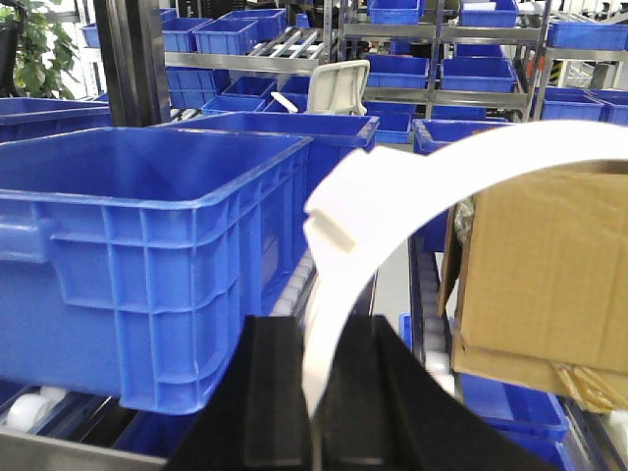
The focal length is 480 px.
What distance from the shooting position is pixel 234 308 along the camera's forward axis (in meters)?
0.400

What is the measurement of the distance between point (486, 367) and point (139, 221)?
1.037 feet

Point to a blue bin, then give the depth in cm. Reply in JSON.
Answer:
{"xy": [147, 265], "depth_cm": 33.1}

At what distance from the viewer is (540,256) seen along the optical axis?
15.22 inches

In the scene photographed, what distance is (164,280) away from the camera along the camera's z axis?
1.120ft

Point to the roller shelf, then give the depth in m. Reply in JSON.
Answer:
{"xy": [25, 412], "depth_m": 0.379}

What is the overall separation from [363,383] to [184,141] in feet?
2.298

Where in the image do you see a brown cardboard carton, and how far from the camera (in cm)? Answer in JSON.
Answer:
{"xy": [540, 265], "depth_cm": 38.8}

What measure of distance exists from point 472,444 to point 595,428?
417 mm

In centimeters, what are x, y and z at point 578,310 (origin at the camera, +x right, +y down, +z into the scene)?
(21.1, 7.3, 38.6)

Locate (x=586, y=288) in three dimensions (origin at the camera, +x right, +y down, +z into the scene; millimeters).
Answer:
(215, 55, 381)

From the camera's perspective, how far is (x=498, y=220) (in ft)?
1.280

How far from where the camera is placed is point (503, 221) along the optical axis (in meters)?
0.389

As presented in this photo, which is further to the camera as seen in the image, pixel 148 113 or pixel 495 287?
pixel 148 113

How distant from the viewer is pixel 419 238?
2.496 ft

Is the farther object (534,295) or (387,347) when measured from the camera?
(534,295)

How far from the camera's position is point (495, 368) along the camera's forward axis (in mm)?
426

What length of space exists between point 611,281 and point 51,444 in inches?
16.22

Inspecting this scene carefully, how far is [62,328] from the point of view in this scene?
14.58 inches

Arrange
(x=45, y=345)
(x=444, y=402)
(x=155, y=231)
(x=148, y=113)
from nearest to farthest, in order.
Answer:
(x=444, y=402), (x=155, y=231), (x=45, y=345), (x=148, y=113)
